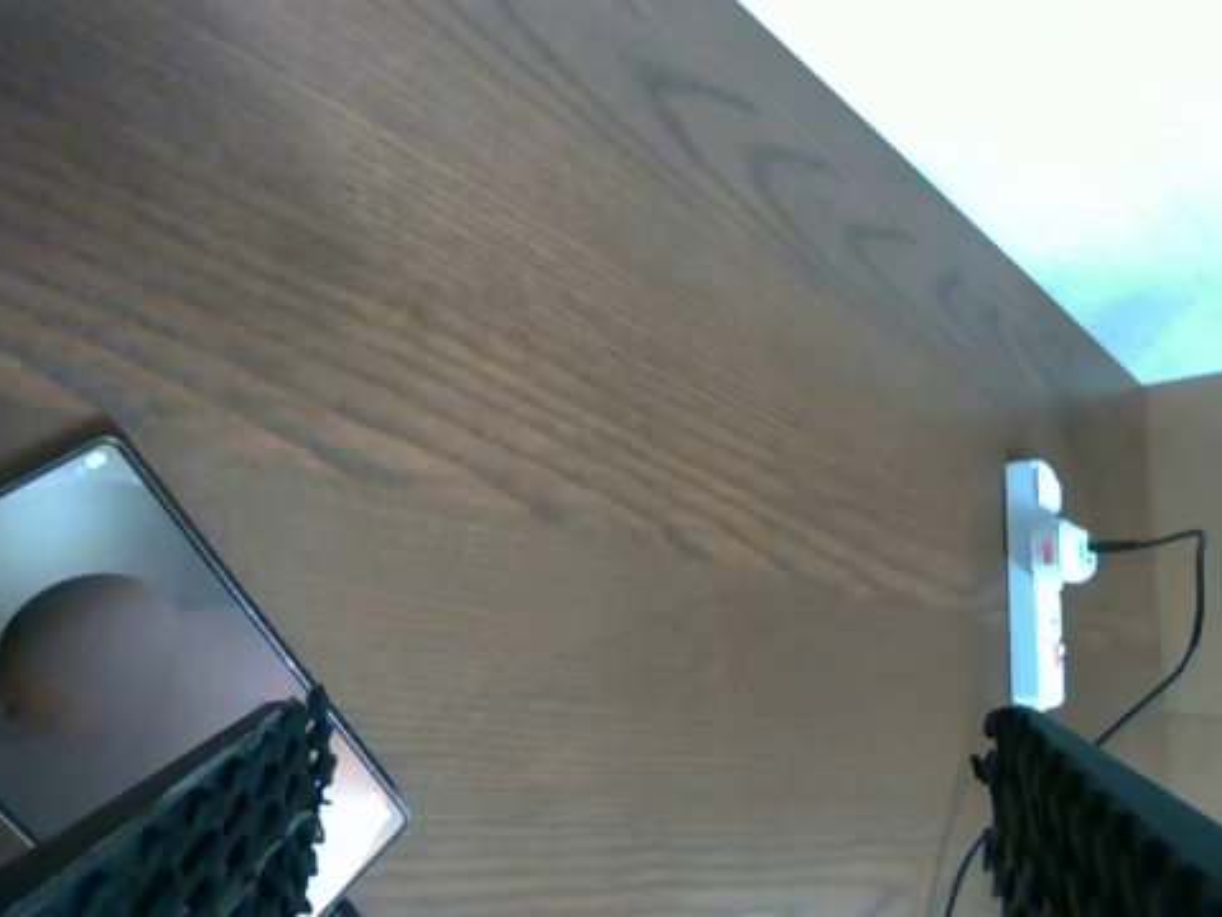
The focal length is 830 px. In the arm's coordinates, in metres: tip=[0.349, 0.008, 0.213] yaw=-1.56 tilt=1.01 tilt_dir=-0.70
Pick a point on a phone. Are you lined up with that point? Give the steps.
Phone: at (70, 648)
Where the gripper would land if lowered vertically: (143, 690)
Offset right in the picture ~ -0.020 m
Offset up in the picture ~ 0.011 m
Picture right, in the arm's axes = (cos(yaw), sin(yaw)) = (cos(-1.56), sin(-1.56)) = (0.011, -1.000)
Picture up, in the arm's axes = (-sin(yaw), cos(yaw)) = (1.000, 0.011)
Move = offset right * picture right + offset up * picture up = -0.020 * (0.011, -1.000) + 0.011 * (1.000, 0.011) = (0.011, 0.020) m
Goal = tip + move = (0.349, 0.008) + (0.011, 0.020) = (0.360, 0.028) m
Length of the move = sqrt(0.011**2 + 0.020**2) = 0.023 m
Lined up (within 0.02 m)? 0.023 >= 0.02, so no
